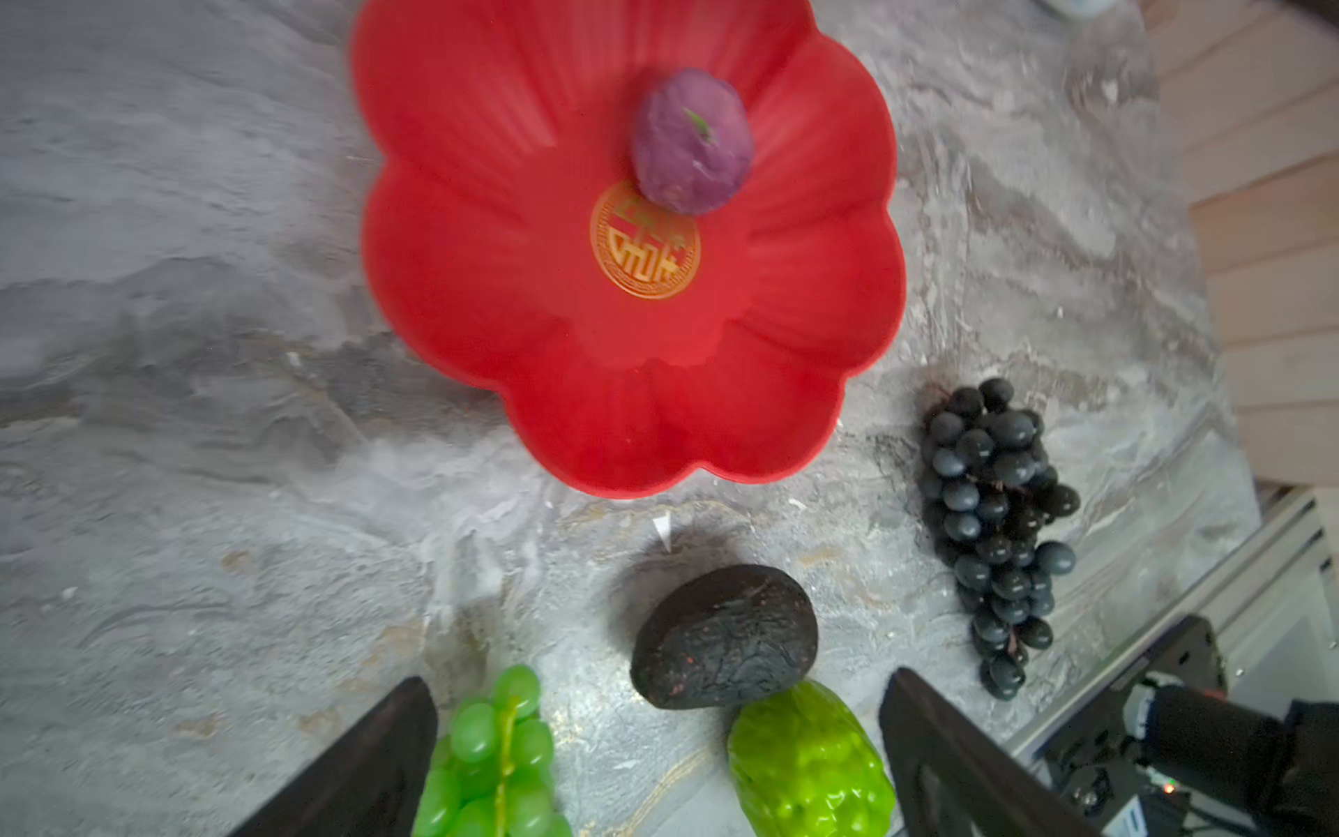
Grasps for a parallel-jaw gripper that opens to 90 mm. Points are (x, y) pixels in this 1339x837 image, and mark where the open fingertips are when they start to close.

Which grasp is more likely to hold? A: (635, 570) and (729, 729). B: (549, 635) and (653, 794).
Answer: A

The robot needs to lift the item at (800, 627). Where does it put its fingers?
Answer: [[701, 537], [729, 714]]

